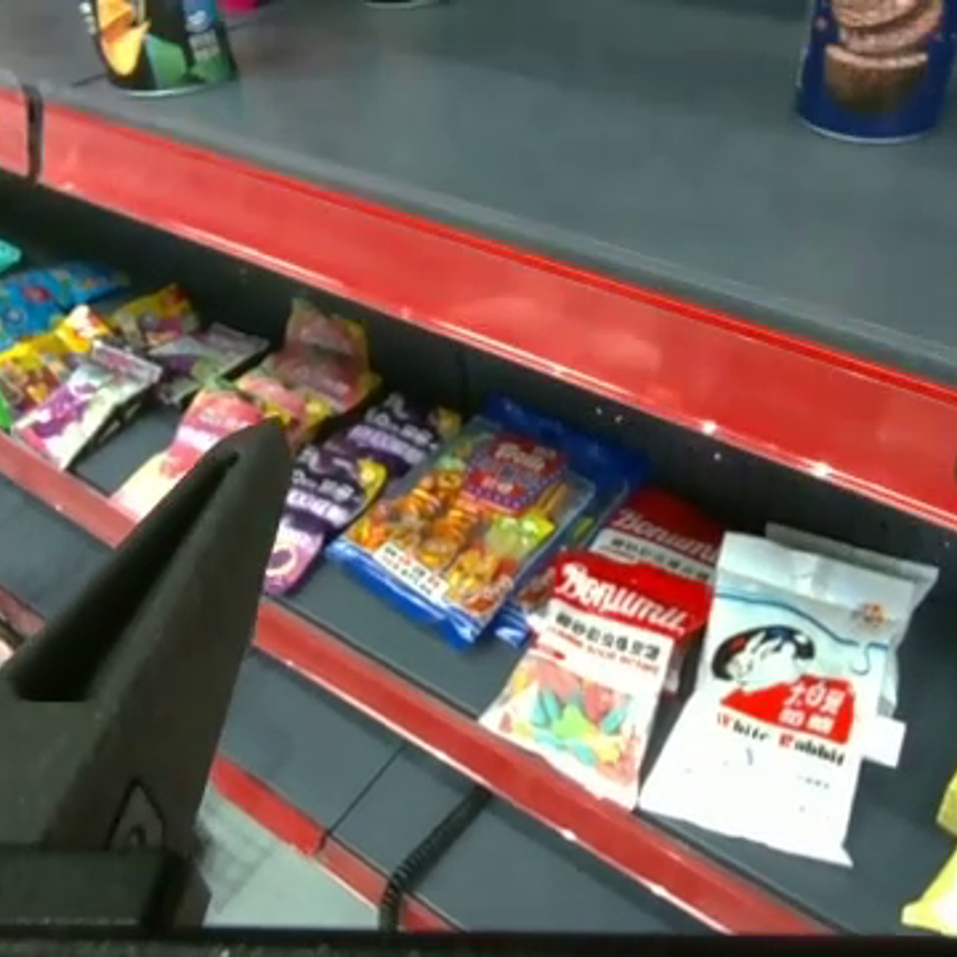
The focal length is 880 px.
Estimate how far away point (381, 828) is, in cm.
100.4
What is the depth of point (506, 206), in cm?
33.5
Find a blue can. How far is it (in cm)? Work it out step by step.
Pixel: (883, 41)
Opposite edges: (806, 53), (950, 77)
Size in pixels = sqrt((950 - 806)**2 + (77 - 53)**2) = 146 px
Actual size ~ 6.1 cm
Distance from the camera = focal length * actual size / size in pixels = 880 * 6.1 / 146 = 36.8 cm
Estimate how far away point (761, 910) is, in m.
0.571
